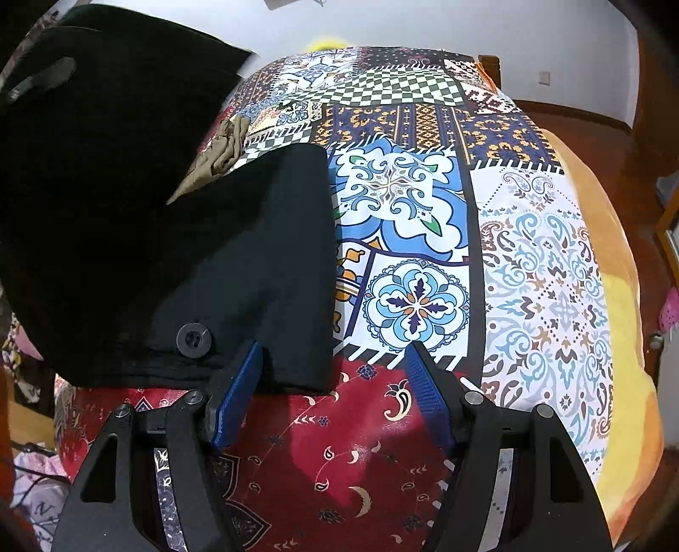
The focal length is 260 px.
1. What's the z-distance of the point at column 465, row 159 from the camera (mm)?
196 mm.
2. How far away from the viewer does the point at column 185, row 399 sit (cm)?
7.0 cm.
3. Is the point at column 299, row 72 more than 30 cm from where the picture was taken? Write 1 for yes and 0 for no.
1
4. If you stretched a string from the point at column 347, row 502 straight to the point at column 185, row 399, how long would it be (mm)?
76 mm.
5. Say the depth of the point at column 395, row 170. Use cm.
20.6 cm.
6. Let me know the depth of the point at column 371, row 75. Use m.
0.375 m.
